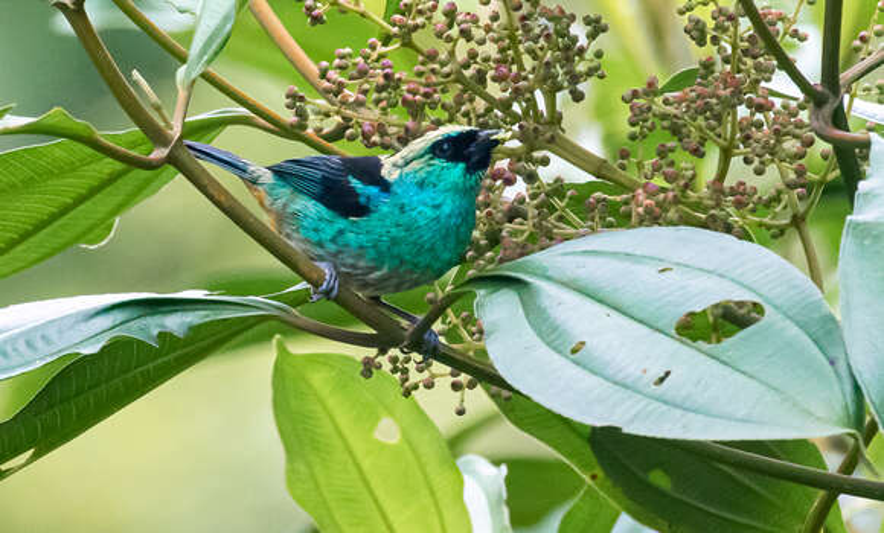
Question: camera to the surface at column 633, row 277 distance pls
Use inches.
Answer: 22.5 in

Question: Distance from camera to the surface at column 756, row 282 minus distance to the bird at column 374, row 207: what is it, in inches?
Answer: -9.1 in

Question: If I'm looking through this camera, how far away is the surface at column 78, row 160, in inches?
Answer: 27.7 in

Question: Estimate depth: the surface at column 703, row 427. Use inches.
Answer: 20.5 in

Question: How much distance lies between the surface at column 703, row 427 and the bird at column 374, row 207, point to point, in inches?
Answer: 11.8 in

